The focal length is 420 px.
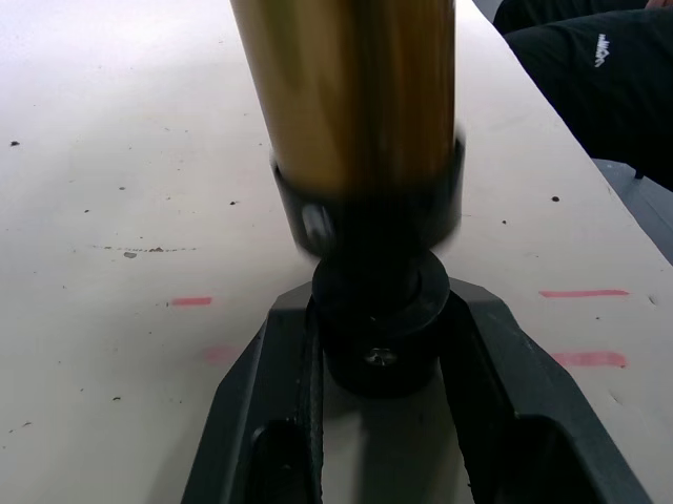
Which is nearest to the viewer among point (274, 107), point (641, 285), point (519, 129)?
point (274, 107)

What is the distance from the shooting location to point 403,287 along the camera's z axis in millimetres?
75

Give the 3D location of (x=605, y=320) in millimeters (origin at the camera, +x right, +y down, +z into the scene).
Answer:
(70, 18, 106)

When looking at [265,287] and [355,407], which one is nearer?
[355,407]

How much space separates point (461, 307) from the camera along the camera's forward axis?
78mm

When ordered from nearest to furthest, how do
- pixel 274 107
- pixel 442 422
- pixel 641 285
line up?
pixel 274 107, pixel 442 422, pixel 641 285

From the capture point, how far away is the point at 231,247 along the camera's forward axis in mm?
127

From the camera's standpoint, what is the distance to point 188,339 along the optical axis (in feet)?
0.34

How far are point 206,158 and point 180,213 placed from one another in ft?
0.11

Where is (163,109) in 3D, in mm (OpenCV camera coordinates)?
(-79, -65, 189)

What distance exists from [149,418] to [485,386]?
7.1cm

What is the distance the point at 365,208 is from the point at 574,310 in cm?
7.8

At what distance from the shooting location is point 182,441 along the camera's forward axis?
0.09 metres

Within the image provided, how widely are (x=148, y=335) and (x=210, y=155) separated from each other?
8.1 centimetres

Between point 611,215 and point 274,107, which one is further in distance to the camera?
point 611,215

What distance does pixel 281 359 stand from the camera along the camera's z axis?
0.219 feet

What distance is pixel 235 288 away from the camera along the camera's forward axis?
0.12 metres

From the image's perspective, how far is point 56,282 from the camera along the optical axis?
120 mm

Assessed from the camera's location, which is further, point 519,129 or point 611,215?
point 519,129

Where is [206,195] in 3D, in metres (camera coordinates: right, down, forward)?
(-0.045, -0.019, 0.145)

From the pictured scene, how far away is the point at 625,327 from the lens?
0.10 m

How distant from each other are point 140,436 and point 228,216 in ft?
0.23
